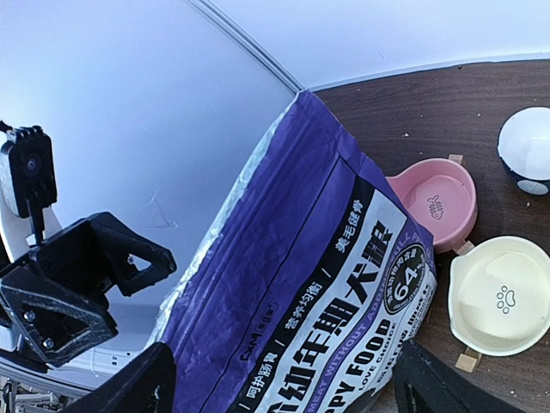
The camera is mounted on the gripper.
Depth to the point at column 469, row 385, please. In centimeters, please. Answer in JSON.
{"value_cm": 5.4}
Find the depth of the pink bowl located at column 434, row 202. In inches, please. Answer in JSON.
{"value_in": 14.2}
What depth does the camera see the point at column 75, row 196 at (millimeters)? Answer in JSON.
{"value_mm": 515}
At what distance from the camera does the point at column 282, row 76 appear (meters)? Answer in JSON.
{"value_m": 0.789}
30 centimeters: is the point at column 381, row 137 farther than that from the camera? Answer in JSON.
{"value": true}
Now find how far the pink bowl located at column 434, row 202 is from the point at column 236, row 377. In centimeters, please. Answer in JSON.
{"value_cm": 33.0}
